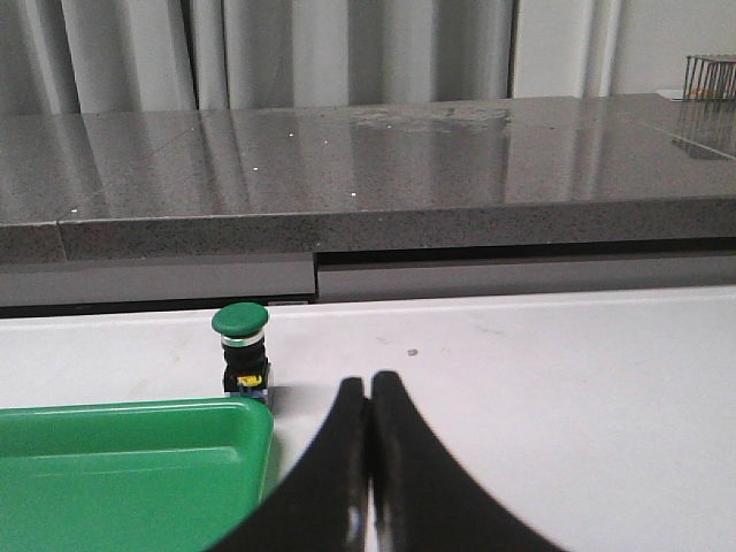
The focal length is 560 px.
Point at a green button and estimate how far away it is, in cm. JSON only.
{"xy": [236, 321], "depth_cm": 38.2}
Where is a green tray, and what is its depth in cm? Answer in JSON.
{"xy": [136, 476], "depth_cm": 36.1}
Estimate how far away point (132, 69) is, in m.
1.085
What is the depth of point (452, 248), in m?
0.546
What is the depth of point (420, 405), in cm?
41.4
